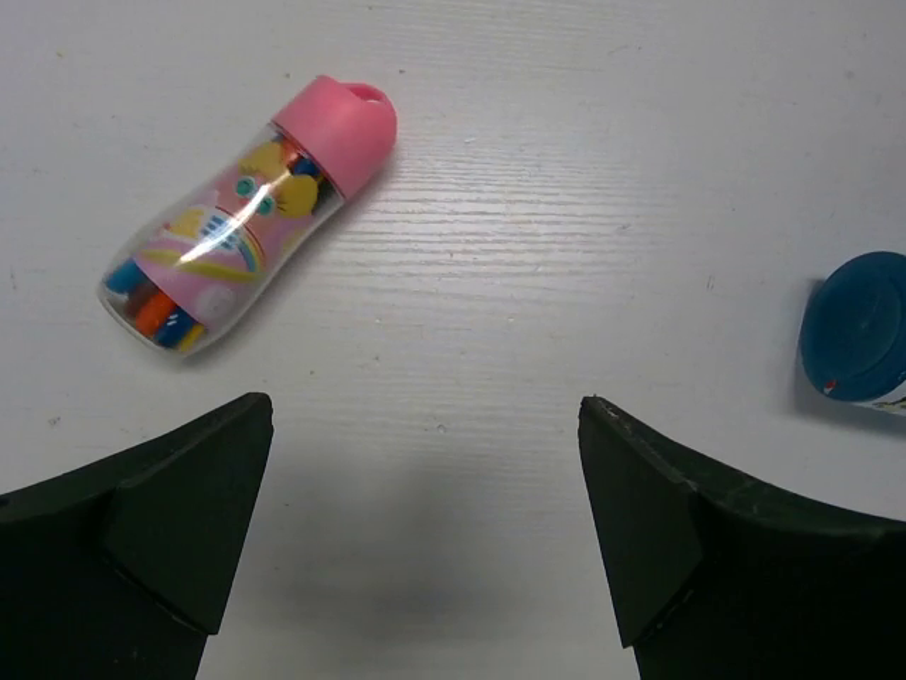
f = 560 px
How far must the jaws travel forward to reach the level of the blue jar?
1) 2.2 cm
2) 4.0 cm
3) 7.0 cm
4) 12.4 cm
3
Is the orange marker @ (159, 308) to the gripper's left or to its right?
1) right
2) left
2
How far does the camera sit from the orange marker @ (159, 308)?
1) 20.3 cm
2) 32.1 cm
1
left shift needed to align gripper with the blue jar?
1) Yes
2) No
2
